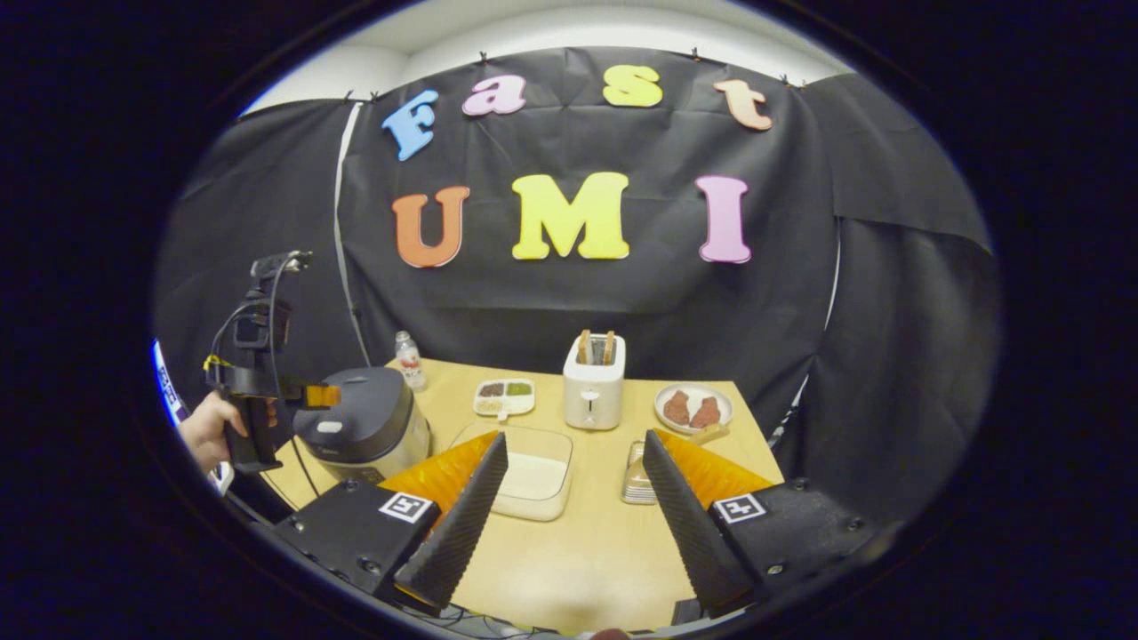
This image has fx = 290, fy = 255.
(1) Interpolating halfway from the small bottle located at <408, 357> toward the white toaster, is the new point to the right or left of where you started?
[1] left [2] right
Solution: 2
(2) Poking the rice cooker so it drifts toward the white toaster: left or right side, as the camera sees it?
[1] left [2] right
Solution: 1
(3) Would cropping away the right half of the photo leave the rice cooker in it?
[1] no [2] yes
Solution: 2
(4) If a robot cleared objects in order of distance from the camera, nearest first, would the white toaster be cleared before the rice cooker?
[1] yes [2] no
Solution: 2
